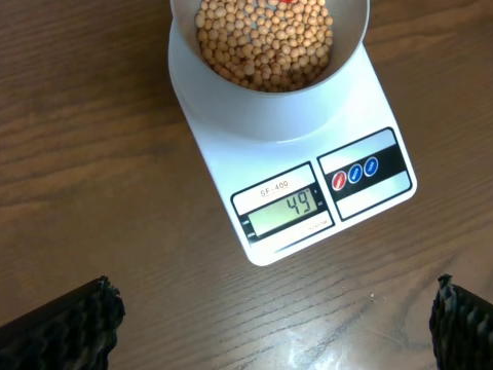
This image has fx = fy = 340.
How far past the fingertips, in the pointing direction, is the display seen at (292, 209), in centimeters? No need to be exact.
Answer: 15
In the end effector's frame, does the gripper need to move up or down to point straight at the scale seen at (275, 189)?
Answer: down
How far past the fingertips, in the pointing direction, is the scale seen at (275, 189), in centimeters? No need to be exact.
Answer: 16
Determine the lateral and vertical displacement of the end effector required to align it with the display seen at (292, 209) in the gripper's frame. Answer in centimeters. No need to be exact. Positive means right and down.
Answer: +1, +6
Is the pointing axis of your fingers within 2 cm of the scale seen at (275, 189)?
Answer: No.
